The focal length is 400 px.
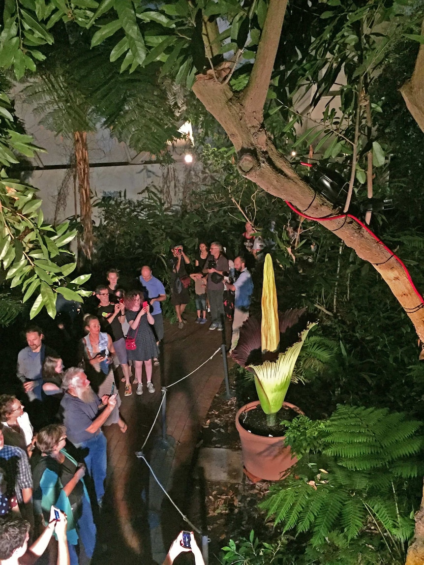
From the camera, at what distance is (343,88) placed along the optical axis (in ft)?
4.64

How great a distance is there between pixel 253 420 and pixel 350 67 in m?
2.71

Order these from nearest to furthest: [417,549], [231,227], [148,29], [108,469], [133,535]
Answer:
[148,29], [417,549], [133,535], [108,469], [231,227]

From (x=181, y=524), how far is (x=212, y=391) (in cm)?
176

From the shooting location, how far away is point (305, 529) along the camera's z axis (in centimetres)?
222

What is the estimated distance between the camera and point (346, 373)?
395 centimetres

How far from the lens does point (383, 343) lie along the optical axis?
412 centimetres

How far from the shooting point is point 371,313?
4.37 meters

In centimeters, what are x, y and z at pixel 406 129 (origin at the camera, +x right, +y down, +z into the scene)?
(198, -156, 411)

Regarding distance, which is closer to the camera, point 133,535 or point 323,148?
point 133,535

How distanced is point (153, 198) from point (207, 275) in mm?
3113

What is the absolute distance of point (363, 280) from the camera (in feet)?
14.3

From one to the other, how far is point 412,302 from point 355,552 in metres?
1.63

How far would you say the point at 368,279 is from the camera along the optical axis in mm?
4383

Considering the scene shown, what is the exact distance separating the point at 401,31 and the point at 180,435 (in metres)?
3.49

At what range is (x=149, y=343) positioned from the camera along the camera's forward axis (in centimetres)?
434

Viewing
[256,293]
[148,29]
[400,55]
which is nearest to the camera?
[148,29]

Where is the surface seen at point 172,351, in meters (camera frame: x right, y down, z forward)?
(-0.54, 0.96, 5.62)

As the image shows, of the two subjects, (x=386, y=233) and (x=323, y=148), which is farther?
(x=323, y=148)

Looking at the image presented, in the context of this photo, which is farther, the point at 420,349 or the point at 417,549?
the point at 420,349

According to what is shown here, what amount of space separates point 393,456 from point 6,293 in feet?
10.1

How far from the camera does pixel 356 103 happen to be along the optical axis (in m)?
1.51

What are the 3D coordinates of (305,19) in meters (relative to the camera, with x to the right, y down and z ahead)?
(0.28, -0.79, 1.21)
